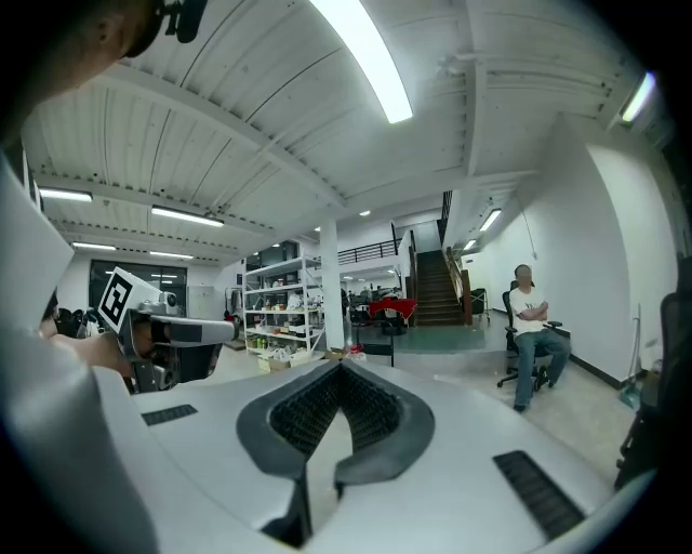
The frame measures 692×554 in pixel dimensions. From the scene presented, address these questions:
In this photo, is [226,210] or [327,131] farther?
[226,210]

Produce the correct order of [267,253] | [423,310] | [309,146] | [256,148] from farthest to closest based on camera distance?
[267,253] → [423,310] → [309,146] → [256,148]

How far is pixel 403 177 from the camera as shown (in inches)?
85.45

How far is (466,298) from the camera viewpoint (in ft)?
10.580

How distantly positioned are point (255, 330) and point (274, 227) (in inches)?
91.05

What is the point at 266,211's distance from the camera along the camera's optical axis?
9.279ft

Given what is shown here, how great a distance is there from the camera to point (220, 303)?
5.253 metres

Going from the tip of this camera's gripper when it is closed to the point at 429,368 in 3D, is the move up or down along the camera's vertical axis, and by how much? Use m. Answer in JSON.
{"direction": "down", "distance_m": 1.191}

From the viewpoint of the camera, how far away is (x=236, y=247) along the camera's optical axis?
4.433 metres

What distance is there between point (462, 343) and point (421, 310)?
2117 millimetres

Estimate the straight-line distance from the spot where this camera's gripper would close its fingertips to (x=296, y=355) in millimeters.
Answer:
2374

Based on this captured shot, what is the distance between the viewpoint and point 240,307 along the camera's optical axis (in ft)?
18.858

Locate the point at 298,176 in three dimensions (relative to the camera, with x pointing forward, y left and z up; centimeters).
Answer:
(181.2, 55.4, 128.9)

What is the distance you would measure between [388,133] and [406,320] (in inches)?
148.99

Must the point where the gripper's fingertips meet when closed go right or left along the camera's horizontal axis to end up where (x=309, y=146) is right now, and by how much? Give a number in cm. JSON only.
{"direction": "left", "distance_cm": 37.4}

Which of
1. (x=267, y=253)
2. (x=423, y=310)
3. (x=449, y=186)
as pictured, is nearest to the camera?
(x=449, y=186)

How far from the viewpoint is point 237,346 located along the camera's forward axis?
11.753 feet

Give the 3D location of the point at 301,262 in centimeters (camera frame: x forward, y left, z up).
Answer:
(260.5, 68.7, 29.1)

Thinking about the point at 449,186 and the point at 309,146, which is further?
the point at 449,186

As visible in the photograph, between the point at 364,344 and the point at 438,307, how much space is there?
300.8cm

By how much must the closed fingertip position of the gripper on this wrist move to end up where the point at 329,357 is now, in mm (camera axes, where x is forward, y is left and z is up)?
(2333, 217, -1163)

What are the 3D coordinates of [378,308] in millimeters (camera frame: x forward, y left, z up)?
(3296, -728, -587)

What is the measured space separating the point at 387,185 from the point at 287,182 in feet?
5.021

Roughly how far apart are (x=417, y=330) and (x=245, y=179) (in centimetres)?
425.3

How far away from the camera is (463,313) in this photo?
11.459 feet

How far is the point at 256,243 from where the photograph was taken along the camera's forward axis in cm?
405.8
